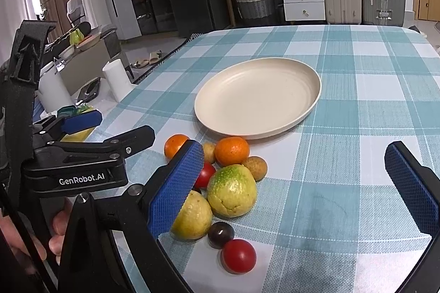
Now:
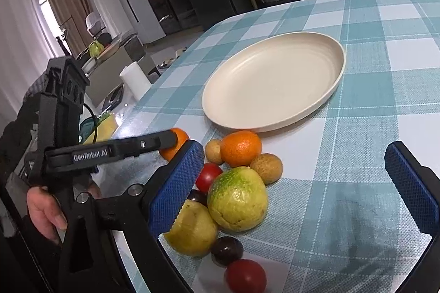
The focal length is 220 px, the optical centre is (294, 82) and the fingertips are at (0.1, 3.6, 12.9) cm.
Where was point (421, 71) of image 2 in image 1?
[382, 102]
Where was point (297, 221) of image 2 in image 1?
[278, 211]
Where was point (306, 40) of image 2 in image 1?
[288, 66]
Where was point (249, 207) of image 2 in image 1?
[245, 195]
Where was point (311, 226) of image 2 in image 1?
[290, 215]
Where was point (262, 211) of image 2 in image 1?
[253, 201]
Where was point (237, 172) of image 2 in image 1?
[235, 168]
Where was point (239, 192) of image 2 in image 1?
[238, 183]
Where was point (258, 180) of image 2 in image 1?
[250, 175]
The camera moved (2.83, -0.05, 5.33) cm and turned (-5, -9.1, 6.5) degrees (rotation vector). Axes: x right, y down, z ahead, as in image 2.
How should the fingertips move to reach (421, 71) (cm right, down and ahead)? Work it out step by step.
In image 1: (382, 102)
Lens distortion: too large to triangulate
Depth by eye ≈ 24.6 cm
Right of the camera ≈ 16.1 cm
Down from the camera ≈ -1.4 cm
Offset = (right, down, depth) - fingertips = (16.1, -1.4, 24.6) - (0.1, 3.6, 12.9) = (16.0, -5.0, 11.7) cm
Would closing now pinch that exact spot? no
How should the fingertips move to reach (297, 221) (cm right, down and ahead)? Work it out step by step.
In image 1: (278, 211)
Lens distortion: significant, but it mostly cancels in the depth
Without the rotation = (278, 211) rotated by (5, 9.1, -6.5) degrees = (326, 186)
Parallax in y = 186 - 221 = -35 px
Pixels from centre = 186 - 82 = 104 px
Depth = (focal length · move down - pixels from centre · move ahead) / parallax = (220 · (-0.05) - 104 · 5.33) / (-35) = (-11 - 554.32) / (-35) = -565.32 / (-35) = 16.2 cm
Right of the camera ≈ 0.3 cm
Down from the camera ≈ 12.0 cm
Offset = (right, down, depth) - fingertips = (0.3, 12.0, 16.2) - (0.1, 3.6, 12.9) = (0.2, 8.4, 3.3) cm
Would closing now pinch that exact spot? no
